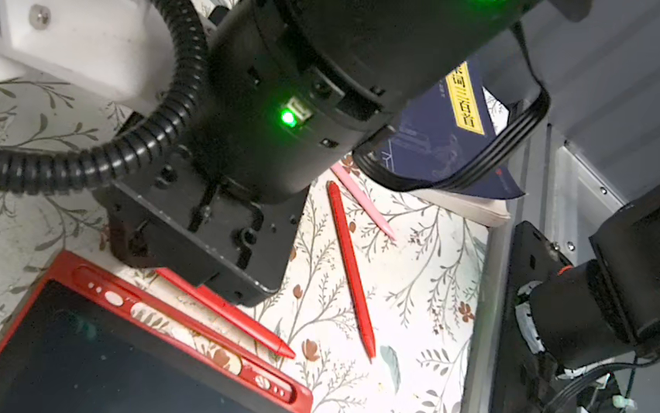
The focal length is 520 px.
Looking through the camera, the surface at (260,1) is about 0.131 metres away.
Checking the surface at (438,33) against the surface at (60,396), the one with less depth is the surface at (438,33).
Between the surface at (403,141) and the surface at (634,320), the greater distance from the camera belongs to the surface at (403,141).
The z-distance from the camera to the surface at (385,64) is 0.125 metres.
Taking depth into account, the surface at (634,320) and the surface at (403,141) are 0.191 metres apart.
The surface at (287,86) appears at a camera distance of 0.132 metres.
Taking depth into account, the surface at (260,1) and the surface at (287,86) are 0.022 metres apart.
